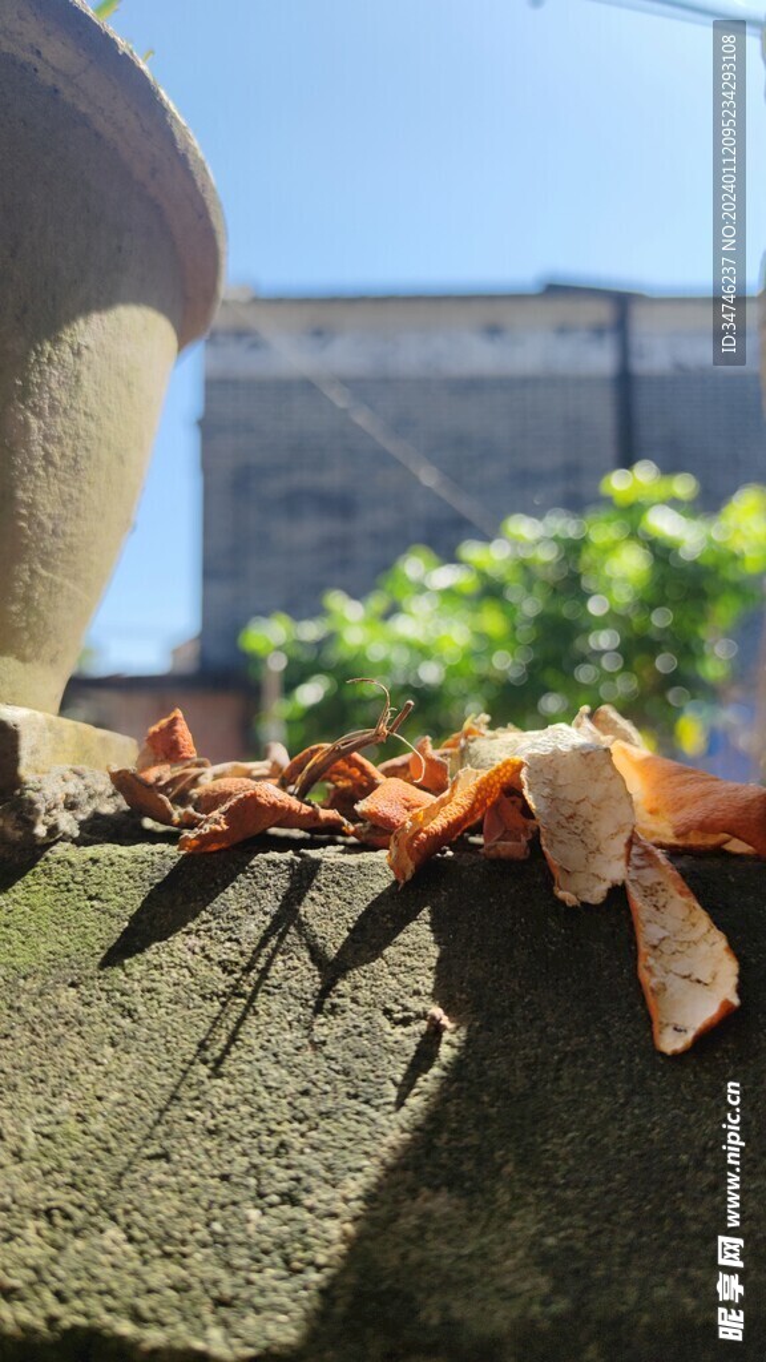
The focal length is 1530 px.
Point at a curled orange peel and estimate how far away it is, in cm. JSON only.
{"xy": [677, 954], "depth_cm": 51.0}
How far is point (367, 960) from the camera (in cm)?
51.7
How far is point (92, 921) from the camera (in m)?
0.540
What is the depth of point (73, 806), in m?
0.585
